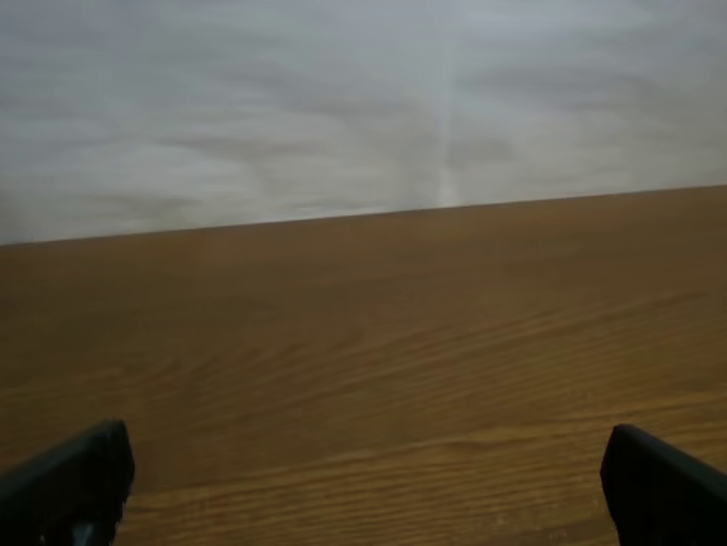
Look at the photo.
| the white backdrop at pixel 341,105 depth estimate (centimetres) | 59.0 |
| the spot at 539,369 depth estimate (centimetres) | 38.9 |
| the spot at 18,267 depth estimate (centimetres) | 53.2 |
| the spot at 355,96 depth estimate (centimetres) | 58.9 |
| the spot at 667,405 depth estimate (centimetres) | 35.4 |
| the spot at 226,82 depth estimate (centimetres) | 55.0 |
